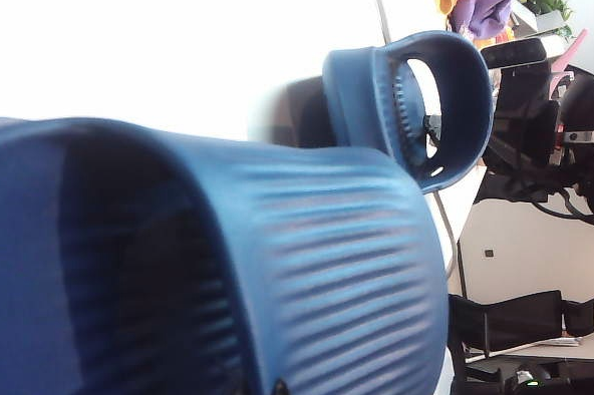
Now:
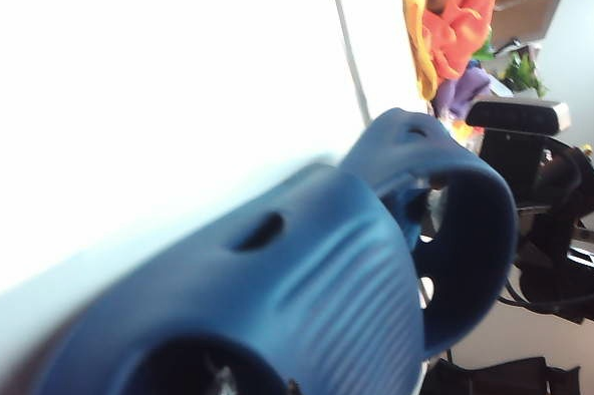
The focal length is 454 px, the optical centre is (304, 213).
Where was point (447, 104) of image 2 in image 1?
[465, 22]
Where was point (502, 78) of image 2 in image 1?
[524, 1]
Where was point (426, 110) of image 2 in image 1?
[444, 27]
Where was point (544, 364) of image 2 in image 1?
[559, 297]
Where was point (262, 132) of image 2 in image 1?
[275, 5]
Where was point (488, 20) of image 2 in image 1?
out of view
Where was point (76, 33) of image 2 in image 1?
out of view
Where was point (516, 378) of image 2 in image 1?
[531, 313]
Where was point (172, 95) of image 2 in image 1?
out of view
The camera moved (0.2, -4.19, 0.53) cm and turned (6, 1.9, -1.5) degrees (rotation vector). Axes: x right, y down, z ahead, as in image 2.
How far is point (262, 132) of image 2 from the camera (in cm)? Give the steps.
Same point in image 1: (275, 5)
Lens distortion: small
With the camera's turn undone = (275, 5) rotated by (-6, -1.9, 1.5) degrees = (266, 59)
Disparity in y = 59 - 132 = -73 px
Pixels from centre = 59 - 213 = -154 px
Depth = (focal length × move down - pixels from centre × move ahead) / disparity = (454 × (-4.19) - (-154) × 0.53) / (-73) = (-1902.26 - (-81.62)) / (-73) = -1820.64 / (-73) = 24.9 cm
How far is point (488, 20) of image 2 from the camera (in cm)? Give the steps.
Same point in image 1: out of view, so can't triangulate
Estimated depth ≈ 74.6 cm
